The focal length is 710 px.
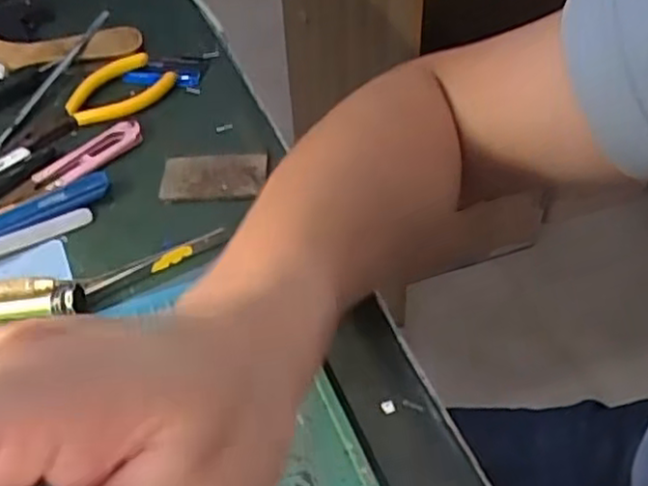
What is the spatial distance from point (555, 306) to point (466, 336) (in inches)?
6.42

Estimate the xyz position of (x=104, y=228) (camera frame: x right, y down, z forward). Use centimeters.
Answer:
(-12.1, -0.8, 39.3)

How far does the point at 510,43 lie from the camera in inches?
13.99

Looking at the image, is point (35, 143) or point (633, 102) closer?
point (633, 102)

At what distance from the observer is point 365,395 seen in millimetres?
304

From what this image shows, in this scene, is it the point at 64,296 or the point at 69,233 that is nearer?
the point at 64,296

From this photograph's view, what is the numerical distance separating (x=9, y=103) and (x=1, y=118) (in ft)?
0.048

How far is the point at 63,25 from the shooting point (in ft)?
1.804

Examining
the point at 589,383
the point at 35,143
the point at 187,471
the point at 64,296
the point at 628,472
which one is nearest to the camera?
the point at 187,471

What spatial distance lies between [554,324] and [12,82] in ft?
3.314

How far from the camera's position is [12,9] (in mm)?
535

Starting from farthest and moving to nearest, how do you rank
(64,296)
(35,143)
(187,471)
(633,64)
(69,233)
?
(35,143)
(69,233)
(64,296)
(633,64)
(187,471)

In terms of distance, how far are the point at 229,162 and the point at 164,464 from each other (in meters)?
0.292

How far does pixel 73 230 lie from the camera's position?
38.7cm

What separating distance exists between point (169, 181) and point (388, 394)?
0.601ft

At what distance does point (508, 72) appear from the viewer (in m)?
0.338

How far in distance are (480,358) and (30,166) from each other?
3.154 ft

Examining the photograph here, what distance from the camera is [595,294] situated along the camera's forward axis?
1.243 meters

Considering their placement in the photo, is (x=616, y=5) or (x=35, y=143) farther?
(x=35, y=143)

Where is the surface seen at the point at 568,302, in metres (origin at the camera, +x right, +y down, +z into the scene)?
(0.427, 0.104, 1.250)

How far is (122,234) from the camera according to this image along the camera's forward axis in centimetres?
38.9

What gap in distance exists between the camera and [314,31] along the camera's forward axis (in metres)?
1.267

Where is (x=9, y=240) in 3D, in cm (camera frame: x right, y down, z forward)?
(-16.6, -0.1, 37.3)
